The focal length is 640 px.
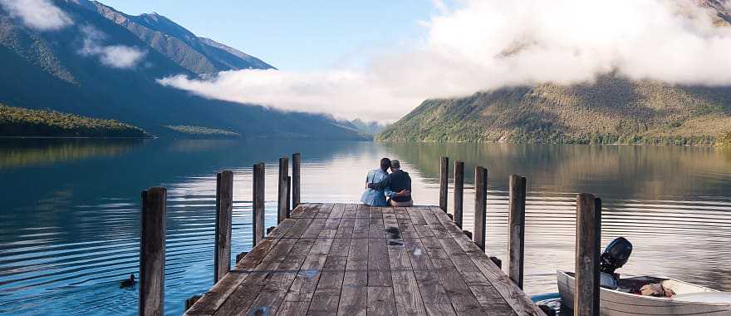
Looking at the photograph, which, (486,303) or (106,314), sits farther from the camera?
(106,314)

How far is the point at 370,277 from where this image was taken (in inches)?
367

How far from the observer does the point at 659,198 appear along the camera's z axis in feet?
122

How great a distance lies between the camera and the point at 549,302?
13977 millimetres

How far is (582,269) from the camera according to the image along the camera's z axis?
795 cm

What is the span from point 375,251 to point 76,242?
12.2 m

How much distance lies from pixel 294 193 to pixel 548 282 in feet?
27.9

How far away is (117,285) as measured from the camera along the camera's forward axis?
47.3 ft

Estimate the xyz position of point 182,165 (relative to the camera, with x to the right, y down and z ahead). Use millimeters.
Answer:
(-18346, 707, 63875)

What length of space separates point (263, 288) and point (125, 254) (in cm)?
1079

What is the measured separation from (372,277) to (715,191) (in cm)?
3905

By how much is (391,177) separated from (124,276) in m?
7.81

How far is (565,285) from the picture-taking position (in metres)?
13.0

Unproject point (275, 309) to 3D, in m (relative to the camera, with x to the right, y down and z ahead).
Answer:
(-1.08, 1.82, 7.64)

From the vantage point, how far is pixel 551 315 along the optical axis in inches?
332

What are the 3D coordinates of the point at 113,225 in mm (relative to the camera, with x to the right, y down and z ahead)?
(-9302, 2498, 23531)

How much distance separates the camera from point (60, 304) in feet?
42.5

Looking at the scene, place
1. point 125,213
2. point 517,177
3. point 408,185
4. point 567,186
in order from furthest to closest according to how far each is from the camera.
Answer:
point 567,186 > point 125,213 > point 408,185 > point 517,177

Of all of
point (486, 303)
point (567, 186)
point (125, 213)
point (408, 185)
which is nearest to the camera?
point (486, 303)

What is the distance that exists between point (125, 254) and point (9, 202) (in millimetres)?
15386

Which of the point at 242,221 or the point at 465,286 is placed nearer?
the point at 465,286

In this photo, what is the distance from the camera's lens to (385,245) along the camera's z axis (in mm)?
12086
